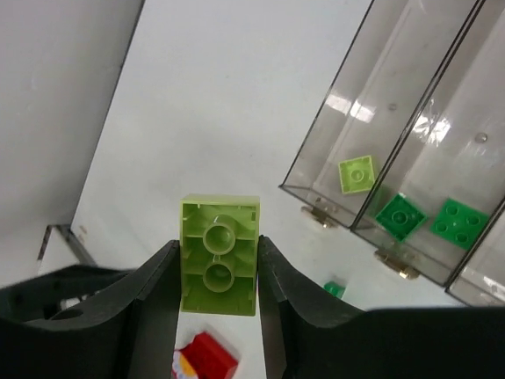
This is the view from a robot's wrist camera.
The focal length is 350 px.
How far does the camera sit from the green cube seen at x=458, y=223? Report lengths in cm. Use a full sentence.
The green cube seen at x=458, y=223 lies at roughly 27.6 cm from the camera.

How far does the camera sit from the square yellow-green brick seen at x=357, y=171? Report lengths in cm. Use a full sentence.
The square yellow-green brick seen at x=357, y=171 lies at roughly 32.8 cm from the camera.

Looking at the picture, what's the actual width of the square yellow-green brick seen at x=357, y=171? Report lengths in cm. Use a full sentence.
The width of the square yellow-green brick seen at x=357, y=171 is 3.1 cm.

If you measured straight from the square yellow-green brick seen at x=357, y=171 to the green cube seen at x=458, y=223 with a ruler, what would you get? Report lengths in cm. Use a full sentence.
The vector from the square yellow-green brick seen at x=357, y=171 to the green cube seen at x=458, y=223 has a length of 9.4 cm.

